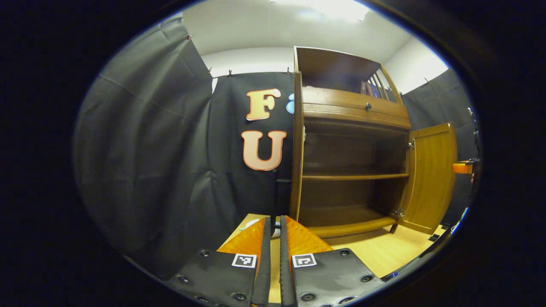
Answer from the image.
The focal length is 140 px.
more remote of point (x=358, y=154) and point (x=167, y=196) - Point (x=358, y=154).
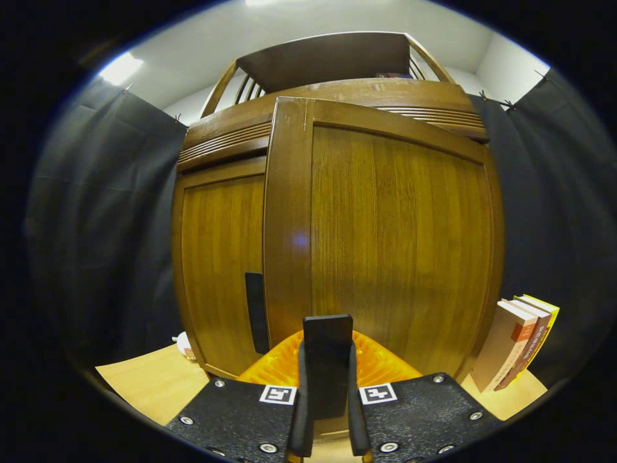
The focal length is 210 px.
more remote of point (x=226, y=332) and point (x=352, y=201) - Point (x=226, y=332).
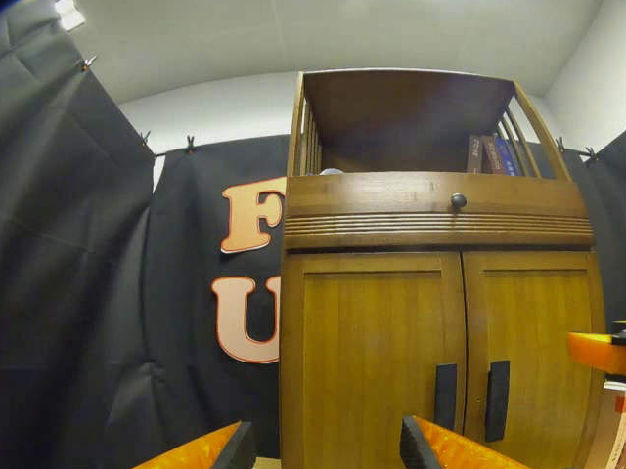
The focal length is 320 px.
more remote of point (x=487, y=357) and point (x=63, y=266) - Point (x=63, y=266).
